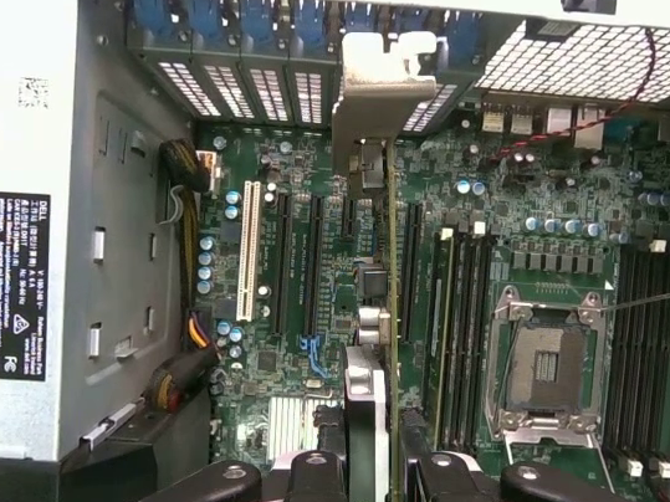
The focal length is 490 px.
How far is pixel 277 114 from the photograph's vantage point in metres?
0.290

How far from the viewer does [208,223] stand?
0.312 metres

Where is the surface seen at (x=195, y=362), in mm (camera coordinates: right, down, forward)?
(-72, 58, 253)

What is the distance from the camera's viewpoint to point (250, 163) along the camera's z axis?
0.314 m

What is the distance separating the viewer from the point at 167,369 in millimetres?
245

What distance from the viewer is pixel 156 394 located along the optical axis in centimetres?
24.2

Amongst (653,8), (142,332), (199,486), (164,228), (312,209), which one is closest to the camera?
(199,486)

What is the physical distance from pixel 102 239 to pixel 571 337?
0.925 ft

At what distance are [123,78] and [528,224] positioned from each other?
0.243 meters

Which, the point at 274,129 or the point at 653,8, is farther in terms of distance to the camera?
the point at 274,129

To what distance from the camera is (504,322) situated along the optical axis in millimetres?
315

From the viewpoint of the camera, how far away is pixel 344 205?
312 mm

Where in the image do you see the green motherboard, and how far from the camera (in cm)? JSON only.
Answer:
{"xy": [527, 219], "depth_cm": 31.2}

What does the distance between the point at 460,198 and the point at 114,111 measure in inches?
8.14

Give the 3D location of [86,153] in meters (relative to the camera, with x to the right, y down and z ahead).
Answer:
(-0.091, -0.036, 0.181)

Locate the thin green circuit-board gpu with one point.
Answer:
(368,405)

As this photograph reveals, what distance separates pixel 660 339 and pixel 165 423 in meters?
0.308

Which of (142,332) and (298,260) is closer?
(142,332)

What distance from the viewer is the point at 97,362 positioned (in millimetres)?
197
